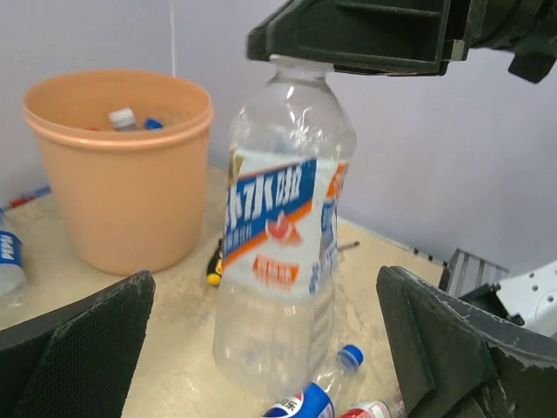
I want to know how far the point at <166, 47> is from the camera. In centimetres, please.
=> Its depth is about 85.5 cm.
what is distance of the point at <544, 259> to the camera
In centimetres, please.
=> I'd say 65.7 cm.
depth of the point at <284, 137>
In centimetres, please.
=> 16.7 cm from the camera.
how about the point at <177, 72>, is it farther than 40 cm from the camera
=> Yes
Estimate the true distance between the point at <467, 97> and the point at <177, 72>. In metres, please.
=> Just about 0.637 m.
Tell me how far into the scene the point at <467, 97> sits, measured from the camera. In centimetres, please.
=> It's about 59.9 cm away.
